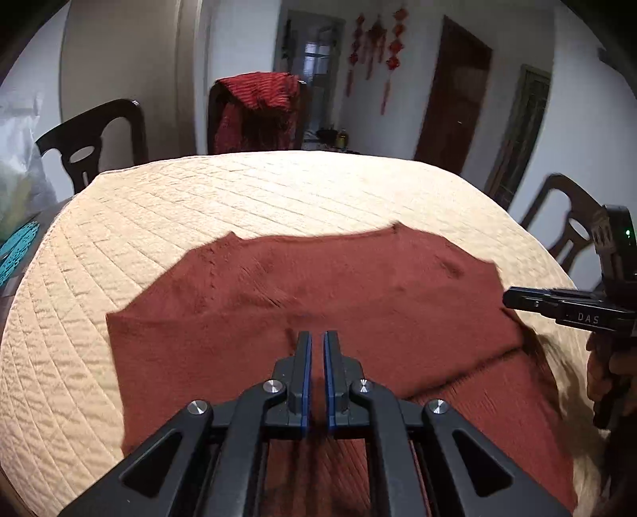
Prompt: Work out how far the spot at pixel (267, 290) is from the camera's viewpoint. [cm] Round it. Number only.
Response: 19

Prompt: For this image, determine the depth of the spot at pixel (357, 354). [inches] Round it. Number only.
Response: 6

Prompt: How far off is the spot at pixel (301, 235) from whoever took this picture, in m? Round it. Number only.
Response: 0.26

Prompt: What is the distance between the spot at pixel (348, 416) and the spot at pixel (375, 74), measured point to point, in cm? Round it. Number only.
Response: 307

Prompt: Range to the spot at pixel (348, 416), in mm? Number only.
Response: 65

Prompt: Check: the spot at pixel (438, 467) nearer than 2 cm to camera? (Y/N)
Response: N

